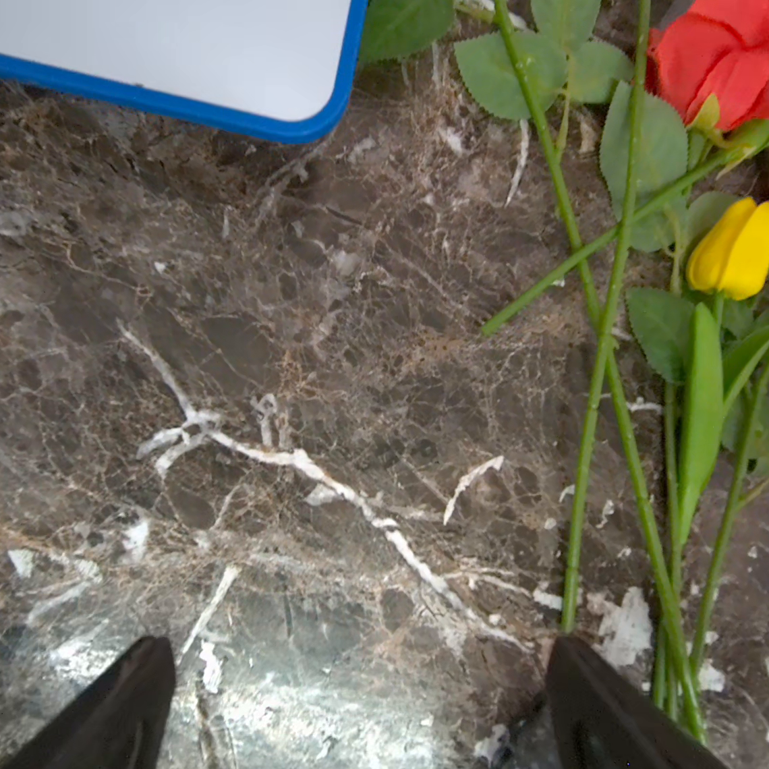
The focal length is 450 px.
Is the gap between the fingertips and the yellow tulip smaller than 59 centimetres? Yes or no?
Yes

